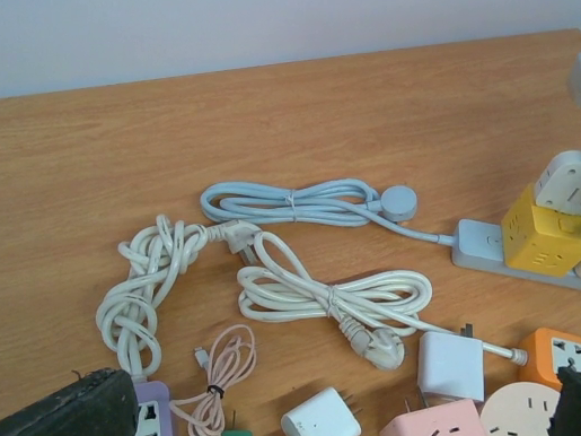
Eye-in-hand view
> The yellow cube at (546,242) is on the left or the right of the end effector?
My answer: right.
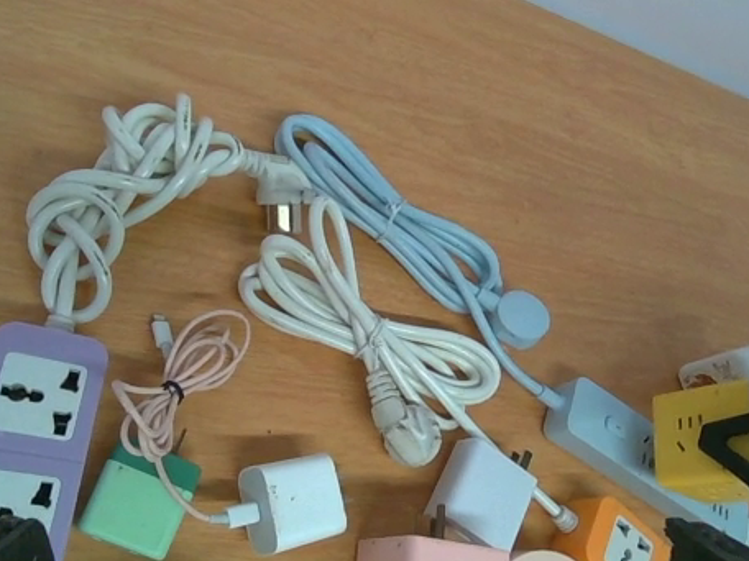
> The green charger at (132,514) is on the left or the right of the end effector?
My answer: left.
